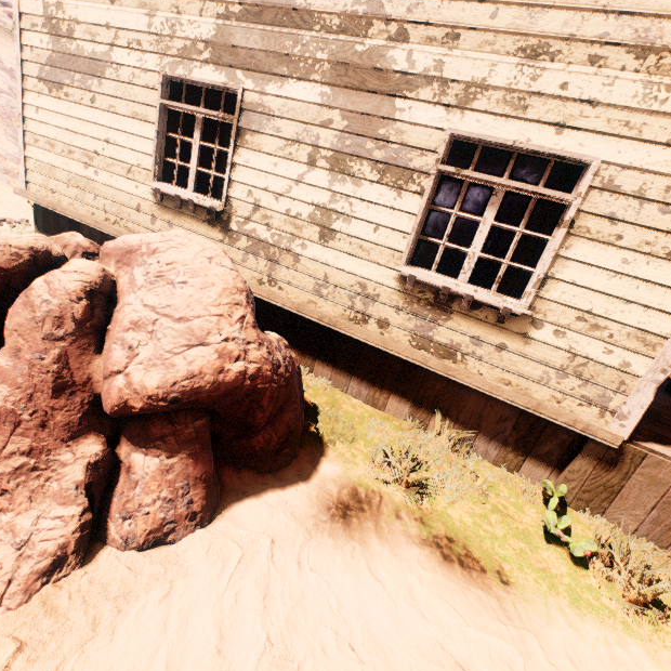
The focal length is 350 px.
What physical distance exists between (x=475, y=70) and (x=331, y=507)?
4285 mm

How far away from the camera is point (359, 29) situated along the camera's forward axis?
3.63 metres

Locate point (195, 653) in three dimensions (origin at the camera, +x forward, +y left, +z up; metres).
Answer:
(1.89, 0.76, -1.72)

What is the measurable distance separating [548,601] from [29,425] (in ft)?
13.0

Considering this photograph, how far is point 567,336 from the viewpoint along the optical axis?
355cm

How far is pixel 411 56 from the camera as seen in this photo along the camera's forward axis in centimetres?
349

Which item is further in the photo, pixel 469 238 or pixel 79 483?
pixel 469 238

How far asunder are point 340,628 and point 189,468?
1427 millimetres

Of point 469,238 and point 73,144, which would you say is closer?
point 73,144

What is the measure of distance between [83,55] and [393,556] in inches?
304

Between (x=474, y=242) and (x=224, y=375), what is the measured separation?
289cm

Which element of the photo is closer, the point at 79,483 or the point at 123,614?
the point at 123,614

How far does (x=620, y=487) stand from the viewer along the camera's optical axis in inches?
145

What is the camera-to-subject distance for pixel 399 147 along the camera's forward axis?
3752mm

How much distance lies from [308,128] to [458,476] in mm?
4330

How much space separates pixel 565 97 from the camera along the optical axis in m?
3.11

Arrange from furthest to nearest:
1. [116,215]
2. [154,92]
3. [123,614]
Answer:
[116,215]
[154,92]
[123,614]

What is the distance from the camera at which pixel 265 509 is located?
2.82m

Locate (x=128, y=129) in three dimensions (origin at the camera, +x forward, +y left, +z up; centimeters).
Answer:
(514, 312, 310)

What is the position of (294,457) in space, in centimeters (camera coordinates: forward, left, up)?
(347, 41, -121)

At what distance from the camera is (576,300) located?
3.44 m

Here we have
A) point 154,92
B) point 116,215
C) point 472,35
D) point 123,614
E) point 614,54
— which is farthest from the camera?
point 116,215

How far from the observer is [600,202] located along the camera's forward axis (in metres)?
3.19
